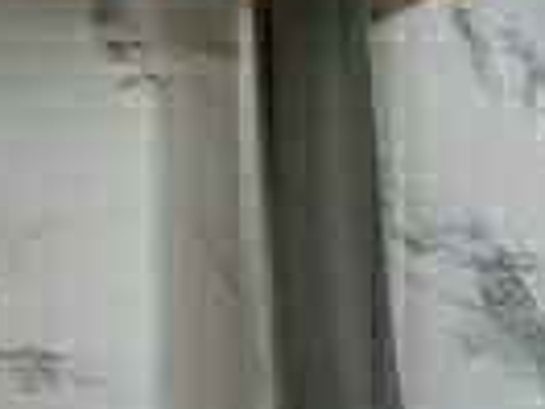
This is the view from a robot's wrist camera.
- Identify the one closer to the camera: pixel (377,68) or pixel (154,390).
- Of pixel (377,68) and pixel (154,390), the shallower in depth is pixel (154,390).
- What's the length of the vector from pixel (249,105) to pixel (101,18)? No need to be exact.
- The Euclidean distance from pixel (249,105) to pixel (101,18) measures 3 centimeters.
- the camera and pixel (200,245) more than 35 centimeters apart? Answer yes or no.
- no
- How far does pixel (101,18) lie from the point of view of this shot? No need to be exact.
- From the viewpoint of this photo, pixel (101,18) is 21 centimeters away.
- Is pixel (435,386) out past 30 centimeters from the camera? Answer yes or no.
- no
